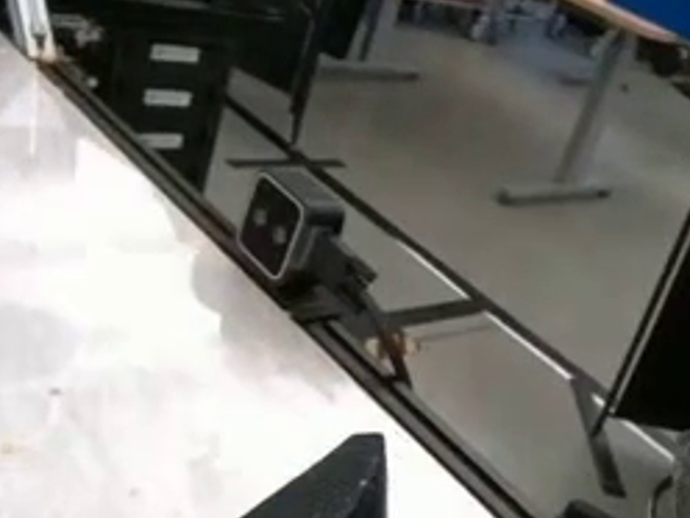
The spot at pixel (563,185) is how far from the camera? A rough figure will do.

Somewhere near 140 in.

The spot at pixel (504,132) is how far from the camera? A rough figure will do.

Somewhere near 163 in.

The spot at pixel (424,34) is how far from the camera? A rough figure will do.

Somewhere near 214 in.

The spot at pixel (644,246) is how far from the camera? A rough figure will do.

Somewhere near 132 in.

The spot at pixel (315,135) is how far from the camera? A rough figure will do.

Somewhere near 139 in.

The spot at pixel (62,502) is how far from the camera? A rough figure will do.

Somewhere near 12 in.

